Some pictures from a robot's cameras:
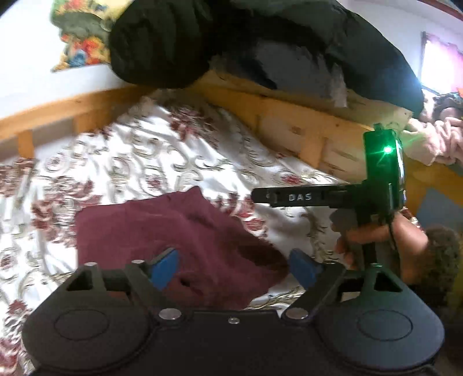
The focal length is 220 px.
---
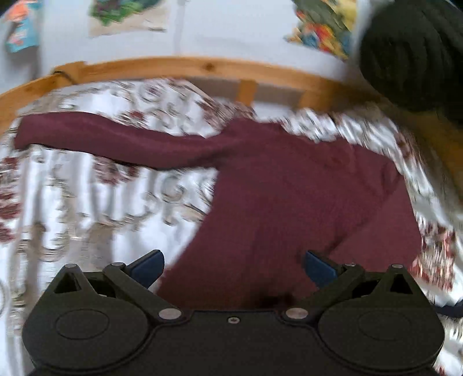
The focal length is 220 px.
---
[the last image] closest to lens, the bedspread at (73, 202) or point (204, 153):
bedspread at (73, 202)
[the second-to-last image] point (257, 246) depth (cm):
31
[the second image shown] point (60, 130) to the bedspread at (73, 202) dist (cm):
14
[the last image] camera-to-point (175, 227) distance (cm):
29
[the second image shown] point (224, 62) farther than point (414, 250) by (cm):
22
